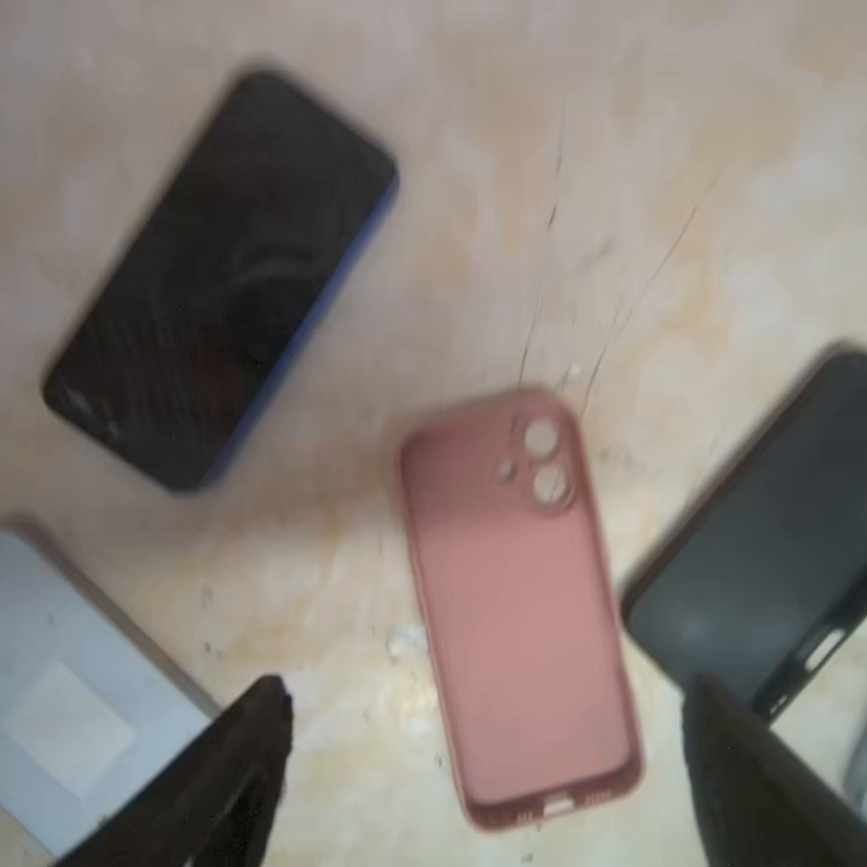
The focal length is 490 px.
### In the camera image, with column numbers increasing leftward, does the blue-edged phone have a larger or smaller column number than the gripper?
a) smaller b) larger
b) larger

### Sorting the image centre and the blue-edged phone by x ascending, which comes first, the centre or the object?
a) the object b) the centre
a) the object

